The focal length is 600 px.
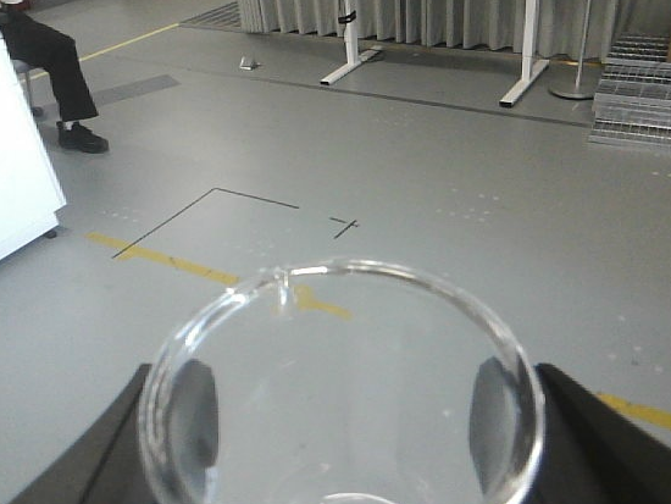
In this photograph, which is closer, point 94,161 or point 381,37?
point 94,161

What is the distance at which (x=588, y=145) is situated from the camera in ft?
8.224

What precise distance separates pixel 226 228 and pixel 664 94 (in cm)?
192.0

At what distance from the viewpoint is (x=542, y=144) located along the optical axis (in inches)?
100.40

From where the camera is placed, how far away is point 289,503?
18.5 cm

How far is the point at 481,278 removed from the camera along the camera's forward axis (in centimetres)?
183.6

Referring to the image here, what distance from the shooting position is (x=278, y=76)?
356.7 cm

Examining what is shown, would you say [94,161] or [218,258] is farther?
[94,161]

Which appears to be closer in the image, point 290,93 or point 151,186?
point 151,186

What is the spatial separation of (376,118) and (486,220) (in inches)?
40.57

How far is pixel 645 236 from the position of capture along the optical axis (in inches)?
76.88

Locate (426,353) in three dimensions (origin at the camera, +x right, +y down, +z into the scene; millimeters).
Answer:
(28, 32, 188)

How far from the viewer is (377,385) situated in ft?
0.935

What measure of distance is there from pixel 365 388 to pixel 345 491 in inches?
2.65

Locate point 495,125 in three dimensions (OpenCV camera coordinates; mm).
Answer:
(736, -584, 2759)

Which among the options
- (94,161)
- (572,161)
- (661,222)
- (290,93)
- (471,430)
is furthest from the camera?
(290,93)

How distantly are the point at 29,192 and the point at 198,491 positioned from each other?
2260mm

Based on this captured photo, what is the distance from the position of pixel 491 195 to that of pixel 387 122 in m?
0.837

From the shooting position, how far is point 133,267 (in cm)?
204.3

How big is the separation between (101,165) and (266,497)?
110.04 inches

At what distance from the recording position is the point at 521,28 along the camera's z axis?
132.81 inches

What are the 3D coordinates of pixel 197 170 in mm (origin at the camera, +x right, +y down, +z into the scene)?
(-600, -355, 2622)

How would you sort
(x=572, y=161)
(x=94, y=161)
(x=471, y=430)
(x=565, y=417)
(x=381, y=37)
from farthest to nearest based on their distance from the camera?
(x=381, y=37)
(x=94, y=161)
(x=572, y=161)
(x=471, y=430)
(x=565, y=417)
